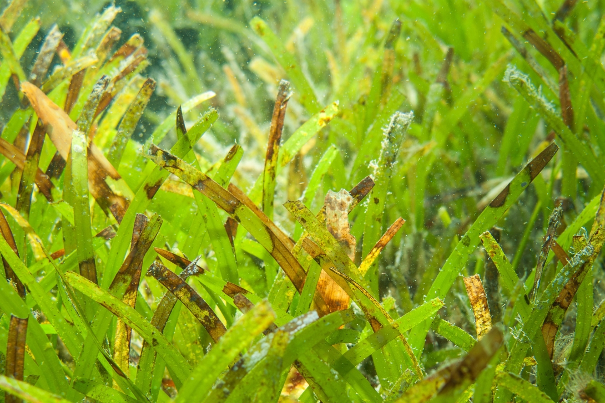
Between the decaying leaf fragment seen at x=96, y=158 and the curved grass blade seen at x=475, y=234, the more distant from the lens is the decaying leaf fragment.
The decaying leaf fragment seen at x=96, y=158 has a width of 2cm.
